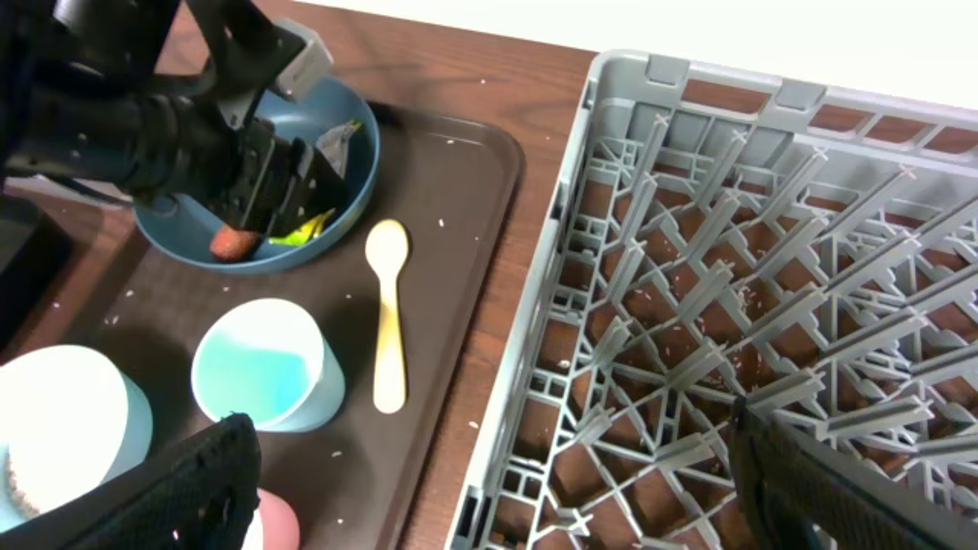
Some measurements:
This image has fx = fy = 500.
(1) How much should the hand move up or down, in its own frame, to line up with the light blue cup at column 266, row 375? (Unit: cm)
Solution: The up/down move of the end effector in its own frame that lines it up with the light blue cup at column 266, row 375 is 12.5 cm down.
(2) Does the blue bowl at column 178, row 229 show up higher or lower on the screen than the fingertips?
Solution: In the image, the blue bowl at column 178, row 229 appears higher than the fingertips.
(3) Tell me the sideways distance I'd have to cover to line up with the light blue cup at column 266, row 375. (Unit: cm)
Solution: Close to 14.5 cm left.
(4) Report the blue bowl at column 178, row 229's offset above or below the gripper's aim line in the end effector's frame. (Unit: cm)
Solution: For the arm to point straight at the blue bowl at column 178, row 229, its up/down shift in the gripper frame is 6.5 cm down.
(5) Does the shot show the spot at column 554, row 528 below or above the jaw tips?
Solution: The spot at column 554, row 528 appears below the jaw tips in the shot.
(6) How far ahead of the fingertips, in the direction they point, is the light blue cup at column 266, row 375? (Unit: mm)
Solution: Around 195 mm to go.
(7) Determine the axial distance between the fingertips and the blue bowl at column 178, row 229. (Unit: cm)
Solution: Around 30.8 cm forward.
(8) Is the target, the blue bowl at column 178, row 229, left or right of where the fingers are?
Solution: My answer: left.
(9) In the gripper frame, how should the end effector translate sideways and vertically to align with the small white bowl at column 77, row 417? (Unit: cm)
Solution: The gripper should go 29.1 cm left and 16.8 cm down.
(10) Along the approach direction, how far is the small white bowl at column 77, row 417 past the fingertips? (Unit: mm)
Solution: Roughly 201 mm ahead of the tips.
